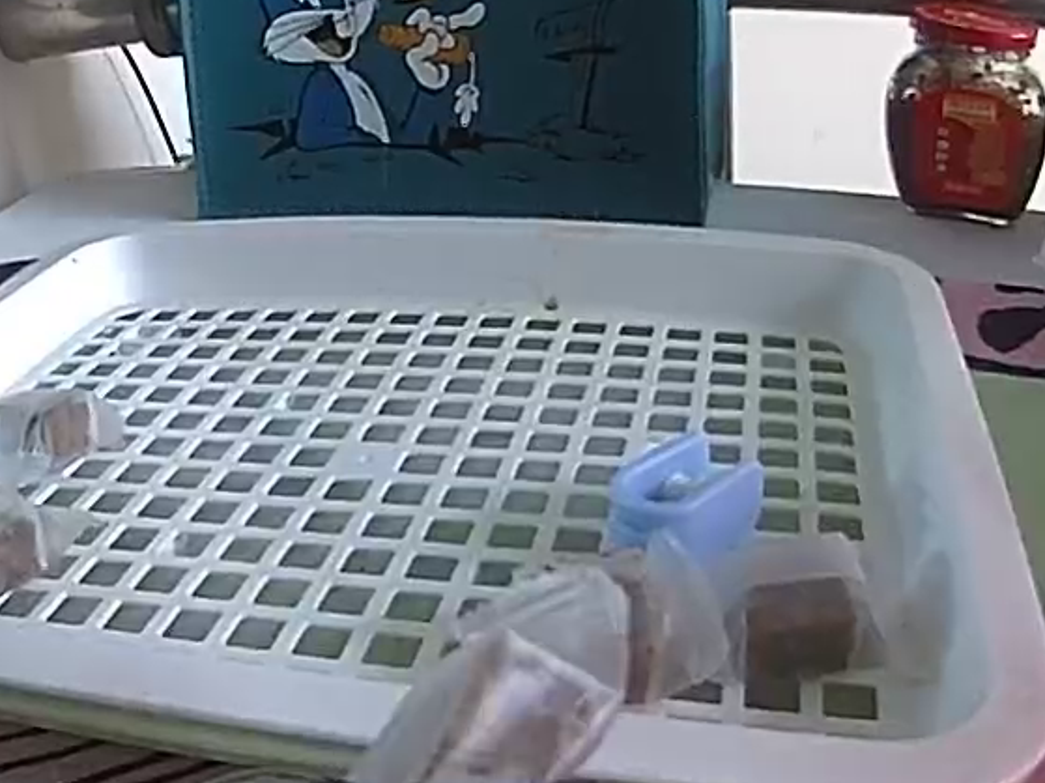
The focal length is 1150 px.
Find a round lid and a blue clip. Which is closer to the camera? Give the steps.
Round lid: pixel (950, 27), depth ≈ 46.8 cm
Blue clip: pixel (670, 490), depth ≈ 25.8 cm
Comparison: 25.8 < 46.8
Closer to the camera: blue clip
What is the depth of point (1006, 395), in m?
0.340
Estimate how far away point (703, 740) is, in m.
0.176
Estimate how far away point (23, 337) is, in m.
0.379
